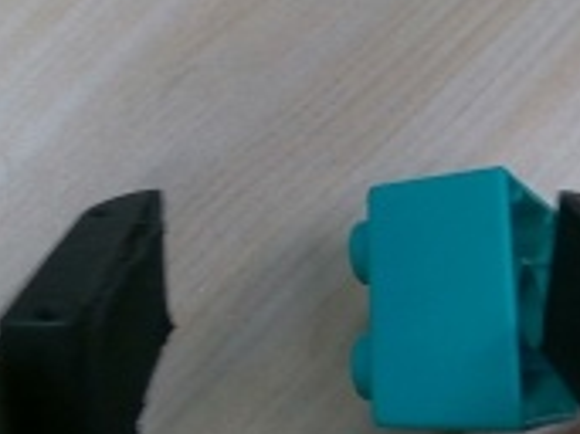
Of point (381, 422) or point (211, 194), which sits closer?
point (381, 422)

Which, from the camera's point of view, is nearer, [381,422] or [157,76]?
[381,422]

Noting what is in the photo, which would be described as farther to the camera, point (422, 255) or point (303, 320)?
point (303, 320)

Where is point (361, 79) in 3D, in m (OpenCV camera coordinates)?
(0.013, -0.025, 0.132)

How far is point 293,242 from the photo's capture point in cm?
12.5

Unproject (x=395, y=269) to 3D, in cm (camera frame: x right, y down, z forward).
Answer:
(1.4, 0.7, 9.5)

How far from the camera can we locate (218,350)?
0.12 m

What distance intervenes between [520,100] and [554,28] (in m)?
0.02

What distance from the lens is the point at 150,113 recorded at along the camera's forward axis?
5.09 inches

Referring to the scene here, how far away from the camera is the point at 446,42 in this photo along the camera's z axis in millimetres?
134

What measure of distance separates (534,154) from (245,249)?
53 mm

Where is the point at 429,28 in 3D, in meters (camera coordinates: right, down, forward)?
(0.025, -0.034, 0.134)

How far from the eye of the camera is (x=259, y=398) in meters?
0.12

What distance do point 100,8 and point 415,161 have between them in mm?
63

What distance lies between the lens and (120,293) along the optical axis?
74 millimetres

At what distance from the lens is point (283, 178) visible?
0.418 feet

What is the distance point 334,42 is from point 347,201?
0.03 m

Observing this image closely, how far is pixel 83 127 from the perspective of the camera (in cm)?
12.8

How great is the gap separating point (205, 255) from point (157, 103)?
29 millimetres

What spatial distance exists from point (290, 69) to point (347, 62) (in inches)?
0.41

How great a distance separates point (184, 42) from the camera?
13.2 cm
